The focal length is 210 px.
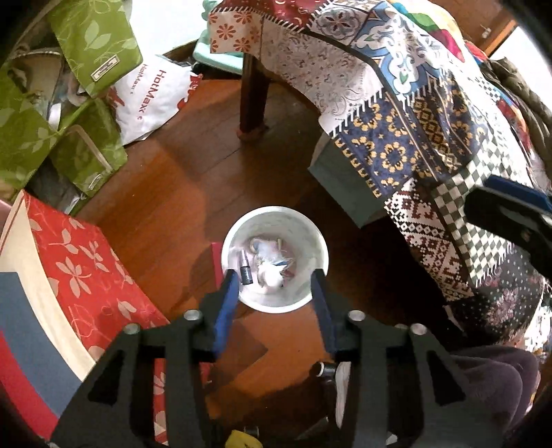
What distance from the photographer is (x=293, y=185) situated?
2.017 ft

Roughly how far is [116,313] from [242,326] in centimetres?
31.6

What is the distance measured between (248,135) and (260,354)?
0.642 metres

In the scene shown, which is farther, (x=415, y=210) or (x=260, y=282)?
(x=260, y=282)

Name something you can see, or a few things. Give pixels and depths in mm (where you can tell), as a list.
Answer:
- red floral box (69,261)
- patchwork quilt (431,120): 203 mm
- dark table leg (253,96): 474 mm
- white round bin (312,237): 391 mm
- small dark bottle (246,268): 495 mm

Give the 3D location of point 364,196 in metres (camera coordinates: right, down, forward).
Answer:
(0.234, -0.066, 0.524)

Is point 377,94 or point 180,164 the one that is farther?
point 180,164

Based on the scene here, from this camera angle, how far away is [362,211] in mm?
561

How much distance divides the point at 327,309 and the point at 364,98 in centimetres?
23.3

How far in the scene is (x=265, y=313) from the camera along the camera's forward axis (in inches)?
20.18

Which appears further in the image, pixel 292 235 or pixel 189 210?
pixel 189 210

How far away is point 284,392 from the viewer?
1.511ft

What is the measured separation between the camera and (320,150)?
0.553 meters

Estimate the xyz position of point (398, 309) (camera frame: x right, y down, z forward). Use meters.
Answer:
(0.399, 0.287, 0.567)

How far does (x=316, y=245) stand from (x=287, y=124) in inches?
18.47

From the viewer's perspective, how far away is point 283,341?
500mm

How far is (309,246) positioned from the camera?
414 mm

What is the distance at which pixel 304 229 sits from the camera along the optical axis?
40.1 centimetres
